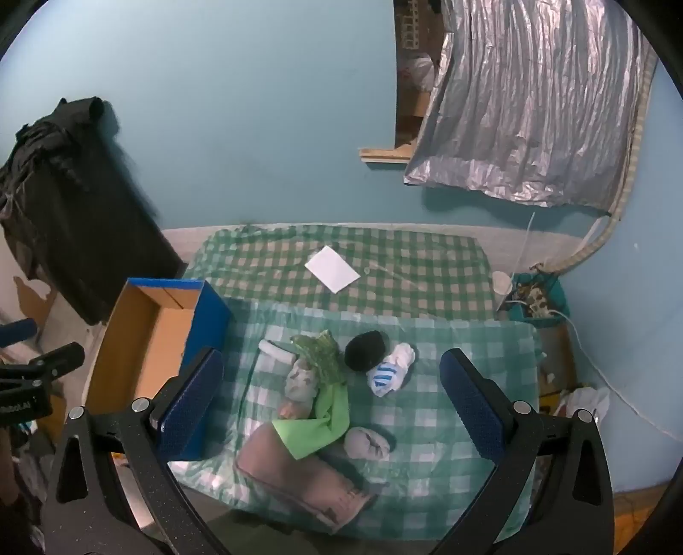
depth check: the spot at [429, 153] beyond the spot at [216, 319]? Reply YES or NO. YES
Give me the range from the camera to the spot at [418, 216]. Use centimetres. 93
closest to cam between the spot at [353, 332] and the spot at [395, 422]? spot at [395, 422]
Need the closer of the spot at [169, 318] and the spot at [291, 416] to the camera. spot at [291, 416]
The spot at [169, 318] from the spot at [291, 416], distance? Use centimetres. 36
